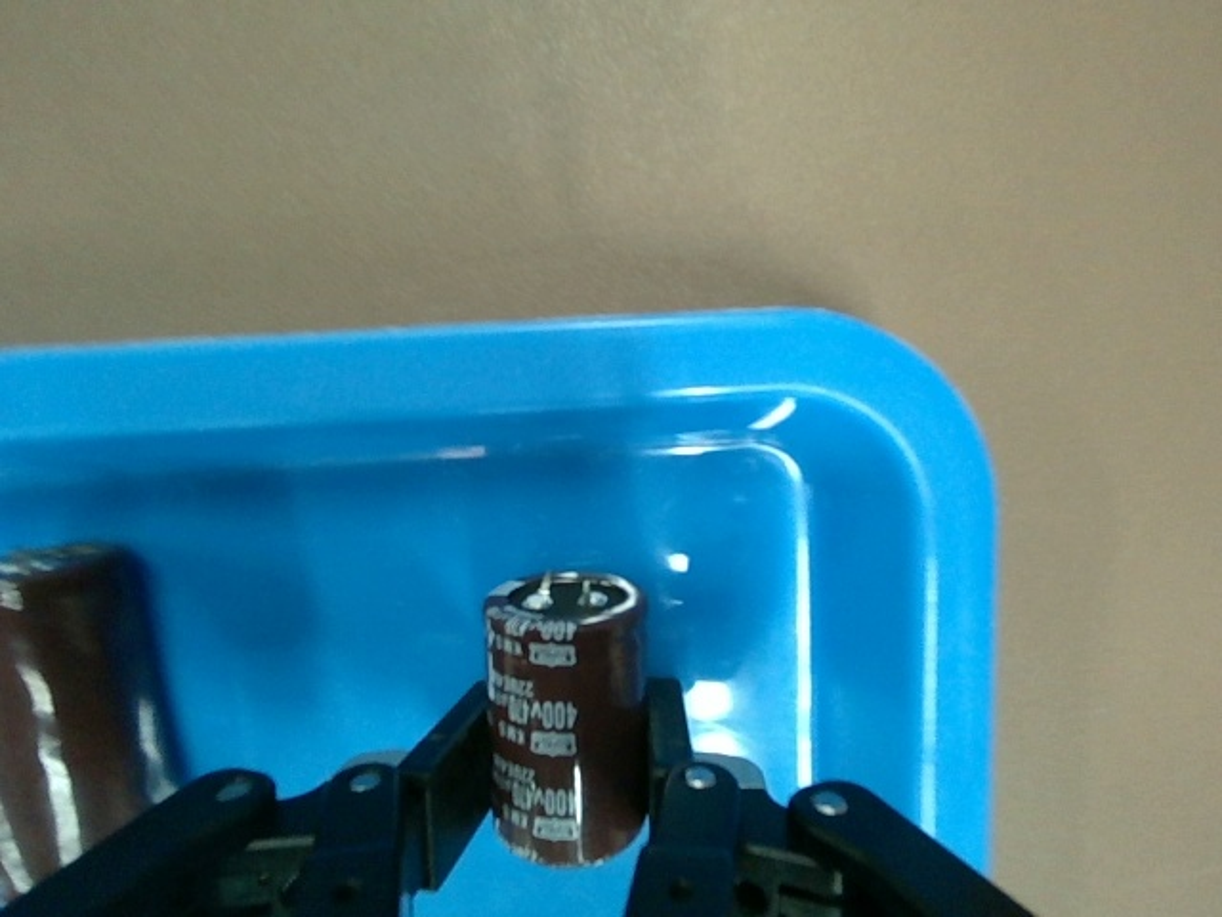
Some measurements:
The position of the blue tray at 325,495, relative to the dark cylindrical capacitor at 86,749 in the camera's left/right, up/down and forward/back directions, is 1.4 inches right, 1.8 inches up and 0.7 inches forward.
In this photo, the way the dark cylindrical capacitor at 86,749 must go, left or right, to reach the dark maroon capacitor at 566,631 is right.
